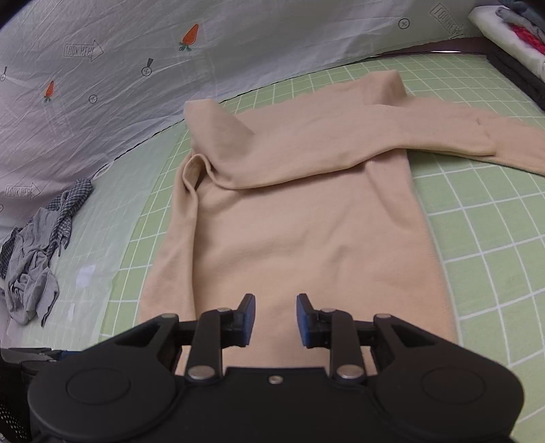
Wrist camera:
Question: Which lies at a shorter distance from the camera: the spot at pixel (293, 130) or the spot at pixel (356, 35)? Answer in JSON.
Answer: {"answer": "spot at pixel (293, 130)"}

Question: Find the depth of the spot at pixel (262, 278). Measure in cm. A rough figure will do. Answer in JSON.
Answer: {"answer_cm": 21}

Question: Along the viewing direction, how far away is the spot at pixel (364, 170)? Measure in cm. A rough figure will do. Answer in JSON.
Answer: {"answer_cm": 24}

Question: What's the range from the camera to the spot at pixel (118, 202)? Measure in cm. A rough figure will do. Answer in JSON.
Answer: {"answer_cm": 42}

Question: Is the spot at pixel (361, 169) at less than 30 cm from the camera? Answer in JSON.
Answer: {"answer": true}

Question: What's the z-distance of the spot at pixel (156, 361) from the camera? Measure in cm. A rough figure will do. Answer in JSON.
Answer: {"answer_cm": 6}

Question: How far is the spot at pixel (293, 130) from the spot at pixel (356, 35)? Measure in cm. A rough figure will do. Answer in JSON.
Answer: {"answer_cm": 31}

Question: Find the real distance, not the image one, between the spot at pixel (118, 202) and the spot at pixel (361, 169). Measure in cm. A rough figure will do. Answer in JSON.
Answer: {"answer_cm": 43}

